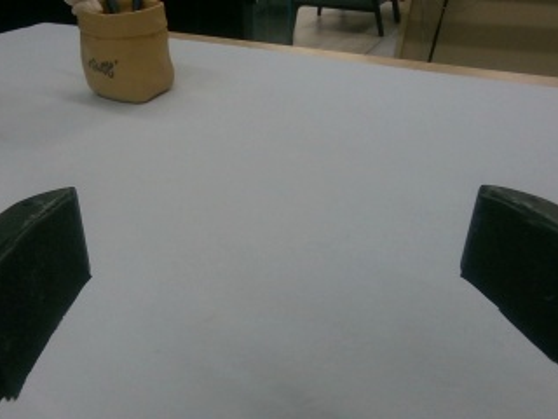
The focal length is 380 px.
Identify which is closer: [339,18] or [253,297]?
[253,297]

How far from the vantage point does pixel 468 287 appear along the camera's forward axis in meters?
0.178

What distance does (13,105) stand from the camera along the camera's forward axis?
34.0 centimetres

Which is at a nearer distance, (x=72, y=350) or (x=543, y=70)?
(x=72, y=350)

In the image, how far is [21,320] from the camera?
59 millimetres

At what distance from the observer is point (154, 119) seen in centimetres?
31.7

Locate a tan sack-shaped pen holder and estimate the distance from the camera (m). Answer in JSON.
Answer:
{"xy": [124, 53], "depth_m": 0.313}

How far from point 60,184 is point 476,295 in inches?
9.71

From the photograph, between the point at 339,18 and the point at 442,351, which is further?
the point at 339,18

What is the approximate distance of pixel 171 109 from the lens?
1.099ft

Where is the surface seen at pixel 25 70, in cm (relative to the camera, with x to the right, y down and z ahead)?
(-29.7, -16.3, 41.7)

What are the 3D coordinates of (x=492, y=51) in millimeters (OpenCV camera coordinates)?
(742, -552, 1381)

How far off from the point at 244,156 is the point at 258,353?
0.154m

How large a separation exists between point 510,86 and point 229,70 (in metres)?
0.278

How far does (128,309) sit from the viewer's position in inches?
6.47

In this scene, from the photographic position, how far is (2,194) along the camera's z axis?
0.749 ft

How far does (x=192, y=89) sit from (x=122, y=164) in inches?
5.63

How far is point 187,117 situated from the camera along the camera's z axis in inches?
12.59
